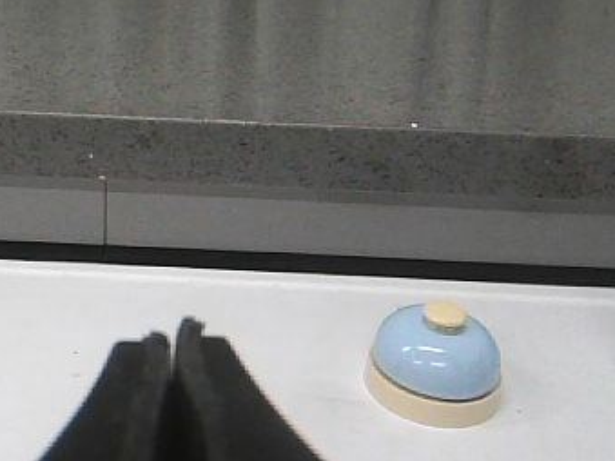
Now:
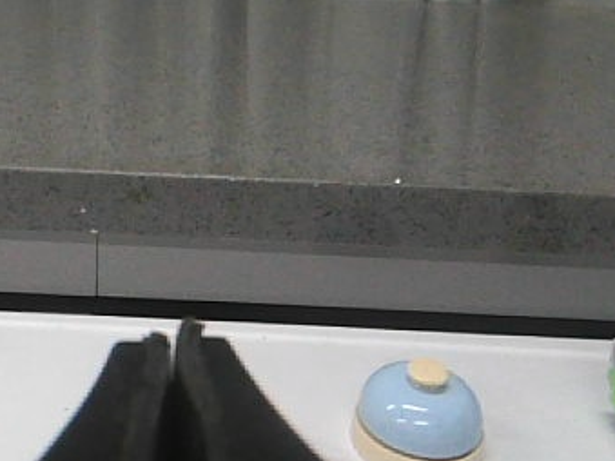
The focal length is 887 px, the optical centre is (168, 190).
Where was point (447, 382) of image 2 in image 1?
[464, 323]
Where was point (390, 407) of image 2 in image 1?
[406, 349]
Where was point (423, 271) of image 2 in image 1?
[438, 218]
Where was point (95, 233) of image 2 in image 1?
[103, 179]
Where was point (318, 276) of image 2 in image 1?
[331, 224]
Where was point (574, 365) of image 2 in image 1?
[592, 313]
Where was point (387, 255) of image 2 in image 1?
[401, 201]
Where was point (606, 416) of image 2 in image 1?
out of view
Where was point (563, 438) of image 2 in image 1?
[582, 382]
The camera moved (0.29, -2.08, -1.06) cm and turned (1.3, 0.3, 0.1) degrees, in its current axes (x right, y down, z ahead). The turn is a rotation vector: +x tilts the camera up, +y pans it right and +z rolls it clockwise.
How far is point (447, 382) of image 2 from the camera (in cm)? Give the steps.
Same point in image 1: (464, 323)
Lens distortion: small
With the camera's turn undone = (464, 323) rotated by (-1.3, -0.3, -0.1) degrees = (460, 343)
Disparity in y = 343 - 382 = -39 px
Pixels from centre = 343 - 190 = 153 px
Depth = (focal length × move down - pixels from centre × move ahead) / disparity = (887 × (-2.08) - 153 × (-1.06)) / (-39) = (-1844.96 - (-162.18)) / (-39) = -1682.78 / (-39) = 43.1 cm
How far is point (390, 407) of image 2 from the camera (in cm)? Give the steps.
Same point in image 1: (406, 349)
Lens distortion: small
With the camera's turn undone = (406, 349) rotated by (-1.3, -0.3, -0.1) degrees = (402, 369)
Disparity in y = 369 - 407 = -38 px
Pixels from centre = 369 - 190 = 179 px
Depth = (focal length × move down - pixels from centre × move ahead) / disparity = (887 × (-2.08) - 179 × (-1.06)) / (-38) = (-1844.96 - (-189.74)) / (-38) = -1655.22 / (-38) = 43.6 cm
